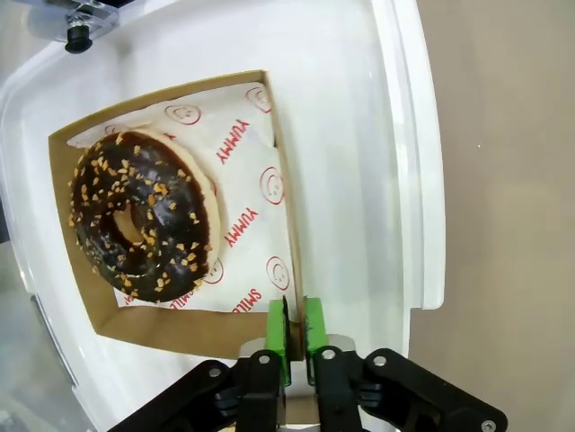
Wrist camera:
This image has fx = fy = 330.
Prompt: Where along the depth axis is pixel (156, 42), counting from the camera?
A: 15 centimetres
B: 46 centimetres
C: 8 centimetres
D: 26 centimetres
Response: A

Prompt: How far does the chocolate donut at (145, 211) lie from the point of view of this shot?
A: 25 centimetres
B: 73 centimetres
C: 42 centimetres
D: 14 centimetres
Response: D

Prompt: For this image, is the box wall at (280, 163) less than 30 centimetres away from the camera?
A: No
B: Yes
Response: B

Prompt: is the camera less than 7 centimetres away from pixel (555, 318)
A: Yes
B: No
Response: B

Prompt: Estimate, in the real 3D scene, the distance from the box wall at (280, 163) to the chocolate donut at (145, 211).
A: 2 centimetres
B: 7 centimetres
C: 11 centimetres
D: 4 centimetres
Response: B

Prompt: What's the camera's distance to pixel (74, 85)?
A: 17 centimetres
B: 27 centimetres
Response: A

